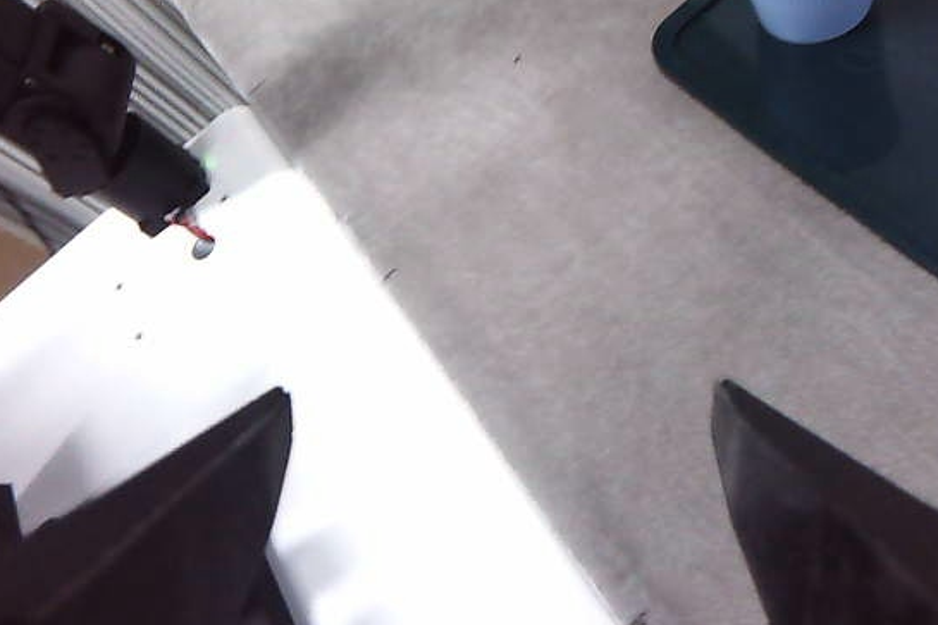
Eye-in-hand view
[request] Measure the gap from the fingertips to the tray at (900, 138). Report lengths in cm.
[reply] approximately 30.4 cm
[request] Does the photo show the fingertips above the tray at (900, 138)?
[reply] no
